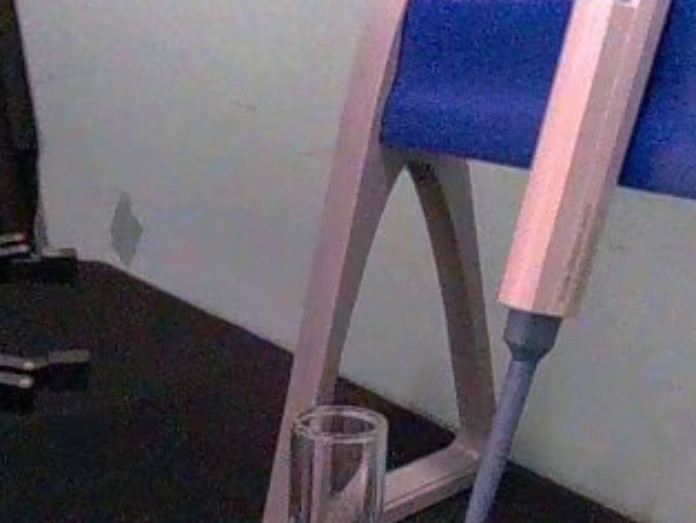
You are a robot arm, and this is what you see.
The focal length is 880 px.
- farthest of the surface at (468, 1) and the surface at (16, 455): The surface at (16, 455)
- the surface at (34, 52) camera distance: 37.4 inches
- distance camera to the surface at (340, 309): 15.8 inches
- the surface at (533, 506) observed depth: 18.8 inches
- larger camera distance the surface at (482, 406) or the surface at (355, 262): The surface at (482, 406)
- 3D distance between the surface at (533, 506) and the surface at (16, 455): 12.2 inches
